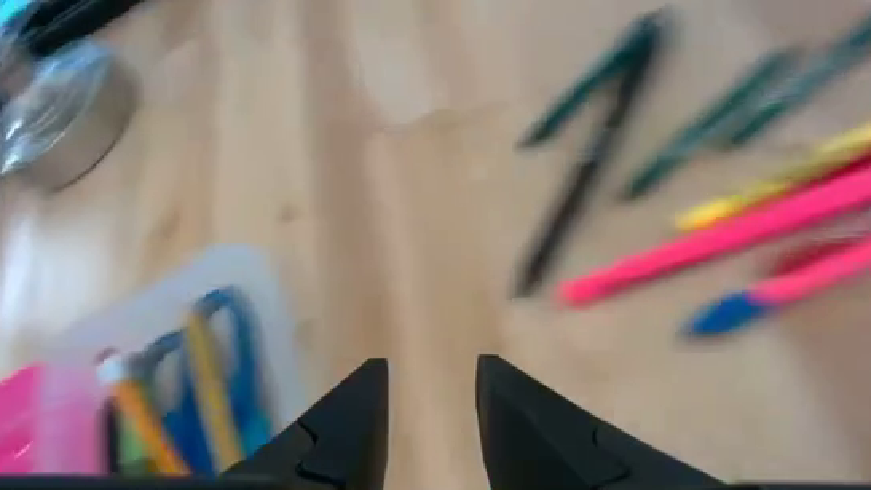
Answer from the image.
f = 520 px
Measured only along the gripper's pointing direction, how far away from the fingertips is the yellow highlighter near x=755, y=197? (in inches)
Answer:
Looks like 3.6 inches.
fingers -> the green pen near x=776, y=63: lateral, vertical, depth? (in inches)
Answer:
Roughly 5.8 inches to the right, 2.8 inches up and 5.2 inches forward.
Check whether the end effector's approach axis comes within 2 inches of the yellow highlighter near x=755, y=197. True or false?
Answer:
False.
Does reaching the long thin pink pencil near x=843, y=193 mean moving the hand left or right?
Answer:
Right, I think.
Am I supposed to move up or down in my camera frame to point at the long thin pink pencil near x=843, y=193?
Answer:
Up.
Approach-axis distance from fingertips to the long thin pink pencil near x=843, y=193, please. (in inches)
Answer:
Roughly 3.1 inches ahead of the tips.
